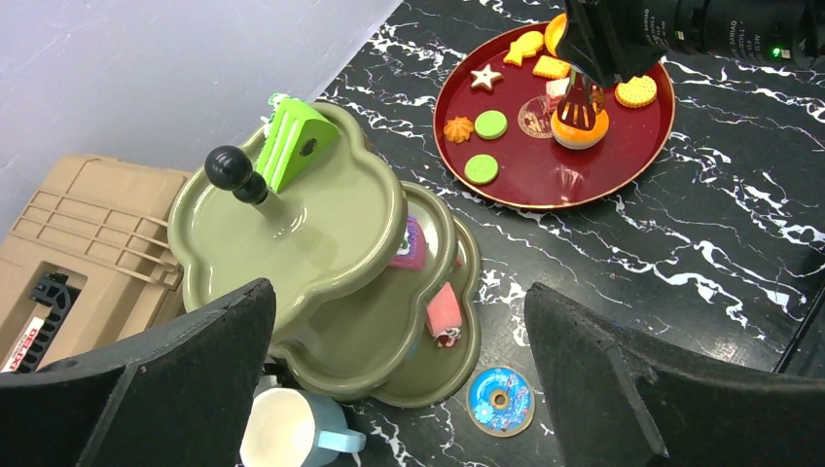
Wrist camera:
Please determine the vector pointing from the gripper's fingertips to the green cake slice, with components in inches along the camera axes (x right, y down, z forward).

(-2.9, -3.7, 6.4)

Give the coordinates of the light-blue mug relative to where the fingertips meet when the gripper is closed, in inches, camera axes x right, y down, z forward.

(-3.9, 6.7, 9.7)

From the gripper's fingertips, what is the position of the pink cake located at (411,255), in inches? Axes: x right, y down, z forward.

(0.3, -0.1, 9.0)

